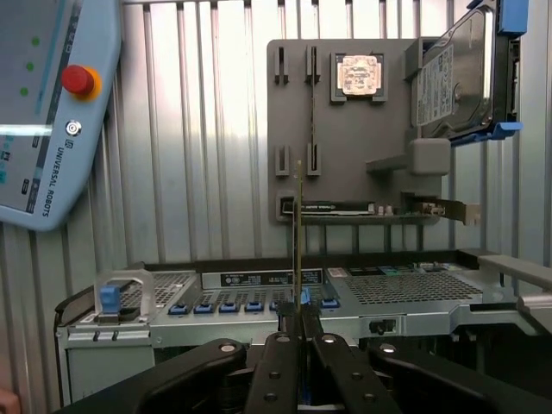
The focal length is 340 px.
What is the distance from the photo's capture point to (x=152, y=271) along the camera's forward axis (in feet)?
1.355

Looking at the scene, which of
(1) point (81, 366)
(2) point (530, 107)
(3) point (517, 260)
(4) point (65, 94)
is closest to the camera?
(1) point (81, 366)

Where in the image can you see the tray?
[344, 146]

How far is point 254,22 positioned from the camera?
400mm

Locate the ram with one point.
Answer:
(298,233)

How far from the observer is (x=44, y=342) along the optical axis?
1.394 ft

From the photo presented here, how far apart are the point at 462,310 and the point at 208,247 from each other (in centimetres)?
27.6

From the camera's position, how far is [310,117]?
1.308 feet

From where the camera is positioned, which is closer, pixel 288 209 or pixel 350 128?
pixel 288 209

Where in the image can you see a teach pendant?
(51, 111)

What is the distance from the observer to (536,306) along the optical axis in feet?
0.837

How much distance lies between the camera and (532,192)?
16.30 inches

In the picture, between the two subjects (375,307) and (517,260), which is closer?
(375,307)

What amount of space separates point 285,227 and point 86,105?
0.260 m

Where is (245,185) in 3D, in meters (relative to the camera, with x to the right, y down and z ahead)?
(-0.036, -0.031, 0.410)

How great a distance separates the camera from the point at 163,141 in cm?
40.7

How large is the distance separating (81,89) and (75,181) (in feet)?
0.324

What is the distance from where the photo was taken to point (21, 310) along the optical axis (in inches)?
16.69

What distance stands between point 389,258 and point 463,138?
0.163m

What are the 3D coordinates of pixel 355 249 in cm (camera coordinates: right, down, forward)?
(9.9, 4.7, 41.7)

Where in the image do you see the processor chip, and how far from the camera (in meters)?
(357,74), 0.382 meters
